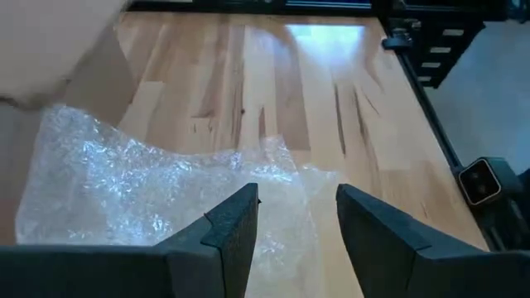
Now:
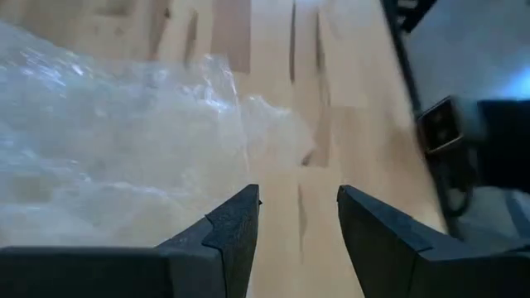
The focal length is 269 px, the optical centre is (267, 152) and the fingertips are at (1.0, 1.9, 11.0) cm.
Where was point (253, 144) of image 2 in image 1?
[313, 203]
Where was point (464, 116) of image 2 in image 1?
[500, 172]
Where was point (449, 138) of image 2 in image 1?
[489, 192]
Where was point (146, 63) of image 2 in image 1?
[229, 151]
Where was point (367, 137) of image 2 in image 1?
[414, 195]
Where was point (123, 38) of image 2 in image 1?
[212, 134]
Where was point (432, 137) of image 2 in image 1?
[473, 192]
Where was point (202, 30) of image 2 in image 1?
[269, 120]
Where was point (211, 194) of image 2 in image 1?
[289, 249]
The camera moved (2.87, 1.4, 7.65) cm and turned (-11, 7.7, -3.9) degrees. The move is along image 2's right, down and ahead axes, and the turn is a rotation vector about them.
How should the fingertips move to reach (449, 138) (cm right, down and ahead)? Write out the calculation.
Same point in image 1: (489, 192)
Lens distortion: small
Corrected for the turn = (489, 192) rotated by (11, -7.7, 3.9) degrees = (430, 151)
Shift in x = 430 - 449 = -19 px
Pixels from centre = 430 - 267 = 163 px
Depth = (focal length * move right - pixels from centre * move ahead) / shift = (269 * 2.87 - 163 * 7.65) / (-19) = (772.03 - 1246.95) / (-19) = -474.92 / (-19) = 25.0 cm
Right of the camera ~ 17.2 cm
Down from the camera ~ -1.3 cm
Offset = (right, down, depth) - fingertips = (17.2, -1.3, 25.0) - (1.0, 1.9, 11.0) = (16.2, -3.2, 14.0) cm
Between the fingers? no
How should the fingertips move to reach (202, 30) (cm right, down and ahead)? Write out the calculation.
Same point in image 1: (269, 120)
Lens distortion: small
Corrected for the turn = (269, 120) rotated by (11, -7.7, 3.9) degrees = (236, 64)
Shift in x = 236 - 202 = 34 px
Pixels from centre = 236 - 267 = -31 px
Depth = (focal length * move right - pixels from centre * move ahead) / shift = (269 * 2.87 - (-31) * 7.65) / 34 = (772.03 - (-237.15)) / 34 = 1009.18 / 34 = 29.7 cm
Right of the camera = (x - centre x) * depth / focal length = (202 - 267) * 29.7 / 269 = -7.2 cm
Down from the camera = (y - centre y) * depth / focal length = (30 - 152) * 29.7 / 269 = -13.5 cm
Offset = (right, down, depth) - fingertips = (-7.2, -13.5, 29.7) - (1.0, 1.9, 11.0) = (-8.2, -15.4, 18.7) cm
Between the fingers? no
